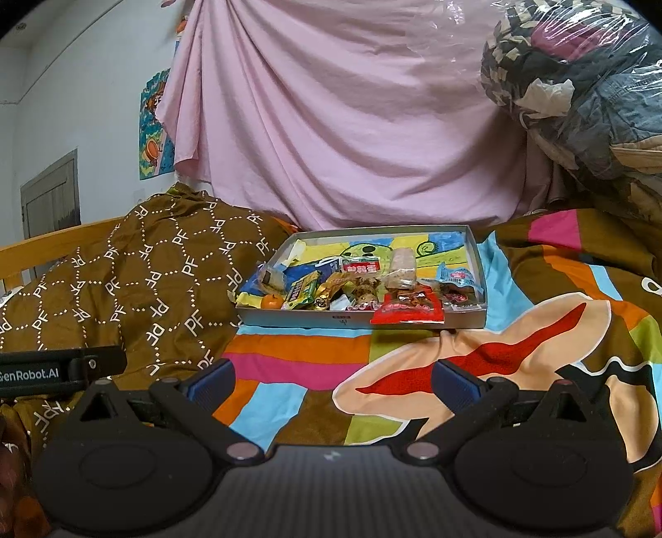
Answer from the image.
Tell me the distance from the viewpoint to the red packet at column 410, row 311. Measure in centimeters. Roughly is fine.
34

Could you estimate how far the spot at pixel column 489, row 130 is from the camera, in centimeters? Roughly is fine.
55

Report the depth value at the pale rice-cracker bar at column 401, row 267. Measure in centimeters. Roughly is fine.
39

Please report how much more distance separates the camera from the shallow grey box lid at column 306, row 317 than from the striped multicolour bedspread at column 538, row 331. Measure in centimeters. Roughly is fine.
12

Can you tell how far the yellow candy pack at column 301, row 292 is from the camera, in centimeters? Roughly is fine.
45

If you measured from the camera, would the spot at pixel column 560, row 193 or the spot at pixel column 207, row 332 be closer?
spot at pixel column 207, row 332

